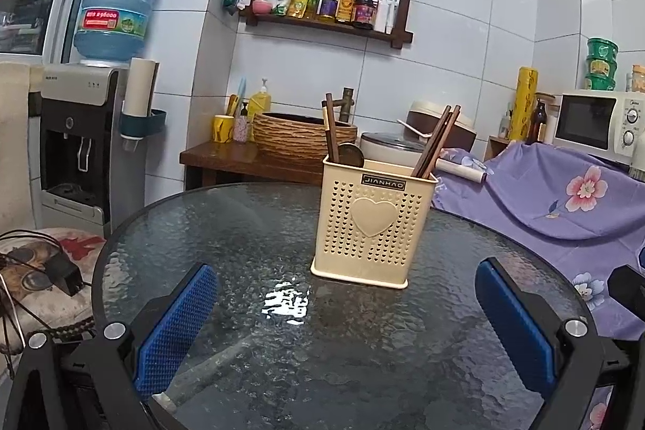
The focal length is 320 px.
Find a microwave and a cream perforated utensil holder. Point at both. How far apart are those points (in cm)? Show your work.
Microwave: at (605, 126), depth ≈ 84.7 cm
Cream perforated utensil holder: at (371, 223), depth ≈ 39.4 cm
Offset in the image plane ≈ 89.1 cm
Depth offset = 84.7 - 39.4 = 45.3 cm
Total distance = √(offset in the image plane² + depth offset²) = √(89.1² + 45.3²) = 100.0 cm
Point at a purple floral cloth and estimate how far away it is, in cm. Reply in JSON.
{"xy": [584, 199], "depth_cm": 79.3}
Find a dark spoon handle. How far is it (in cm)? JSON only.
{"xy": [351, 155], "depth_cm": 43.0}
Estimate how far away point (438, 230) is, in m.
0.67
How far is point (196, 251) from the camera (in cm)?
40.8
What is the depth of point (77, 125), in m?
0.69
